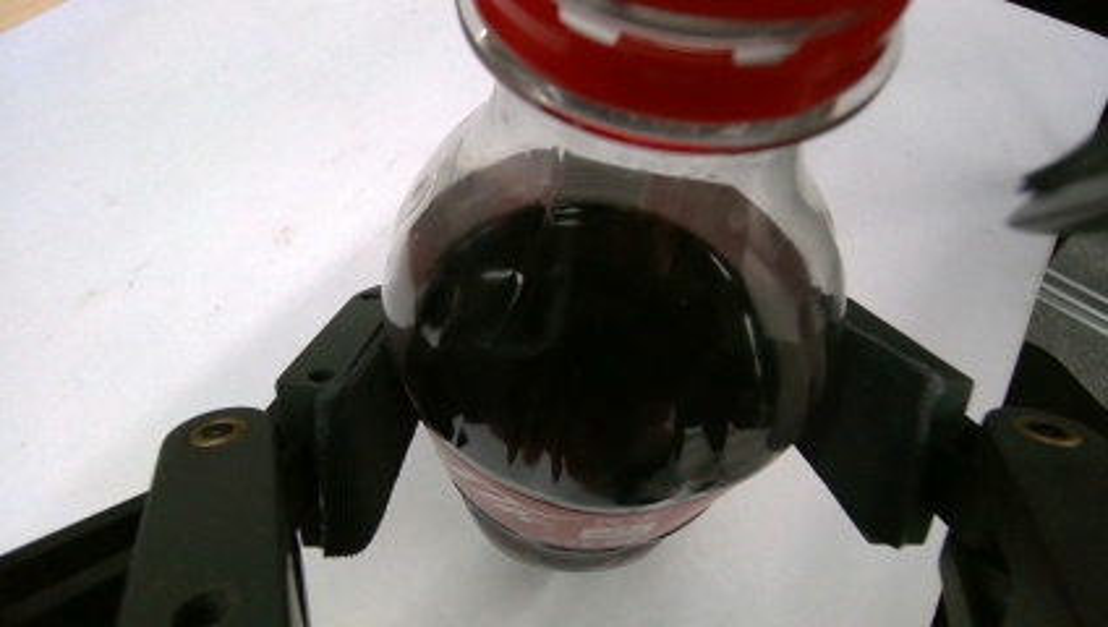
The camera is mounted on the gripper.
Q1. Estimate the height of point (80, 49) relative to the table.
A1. 0.000 metres.

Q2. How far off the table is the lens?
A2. 0.203 metres.

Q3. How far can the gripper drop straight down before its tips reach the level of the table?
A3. 0.104 metres.

